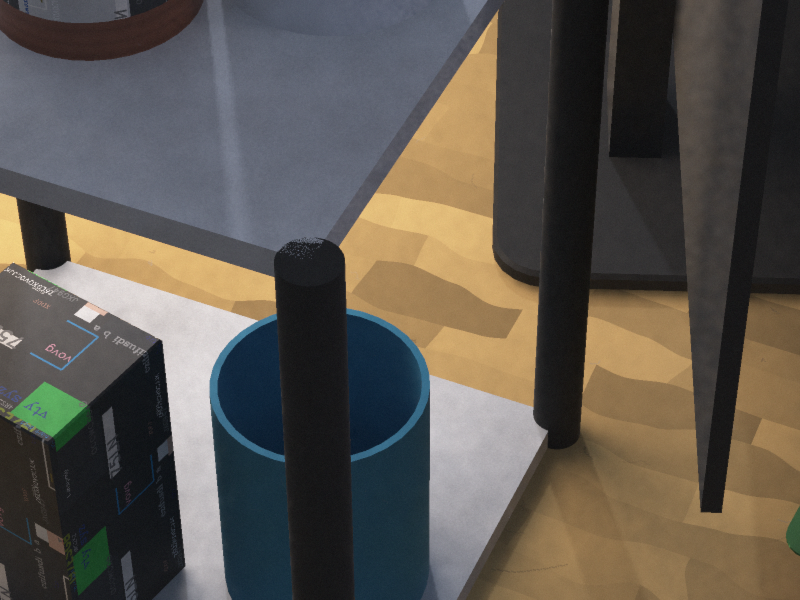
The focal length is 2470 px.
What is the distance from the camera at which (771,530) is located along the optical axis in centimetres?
102.5

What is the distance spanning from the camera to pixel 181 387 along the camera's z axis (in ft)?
3.512

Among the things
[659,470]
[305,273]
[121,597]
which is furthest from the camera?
[659,470]

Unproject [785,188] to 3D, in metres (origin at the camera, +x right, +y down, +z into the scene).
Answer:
(0.181, -0.052, 1.162)

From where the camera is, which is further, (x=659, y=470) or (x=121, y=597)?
(x=659, y=470)

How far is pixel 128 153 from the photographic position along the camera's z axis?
74.4 cm

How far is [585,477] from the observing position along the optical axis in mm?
1046

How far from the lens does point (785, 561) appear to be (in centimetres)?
101.3

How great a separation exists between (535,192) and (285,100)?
0.411 m

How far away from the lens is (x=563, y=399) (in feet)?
3.400

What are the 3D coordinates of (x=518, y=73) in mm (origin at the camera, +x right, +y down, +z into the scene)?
(59, -112, 1224)

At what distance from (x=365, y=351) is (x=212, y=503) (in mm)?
110

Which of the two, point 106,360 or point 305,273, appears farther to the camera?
point 106,360

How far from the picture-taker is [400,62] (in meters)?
0.775

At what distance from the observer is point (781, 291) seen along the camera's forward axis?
3.680ft

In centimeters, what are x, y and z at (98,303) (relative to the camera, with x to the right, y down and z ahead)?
(-13.5, 0.2, 110.8)

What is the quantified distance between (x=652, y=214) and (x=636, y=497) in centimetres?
16.7

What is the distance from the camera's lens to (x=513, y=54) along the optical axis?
4.052 ft

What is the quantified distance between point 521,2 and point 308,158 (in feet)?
1.777

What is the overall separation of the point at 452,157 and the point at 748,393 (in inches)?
7.98

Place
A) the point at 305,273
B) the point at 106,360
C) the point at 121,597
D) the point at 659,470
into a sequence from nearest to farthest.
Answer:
the point at 305,273 < the point at 106,360 < the point at 121,597 < the point at 659,470

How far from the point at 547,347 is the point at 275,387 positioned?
120 millimetres

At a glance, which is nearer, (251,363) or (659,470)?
(251,363)
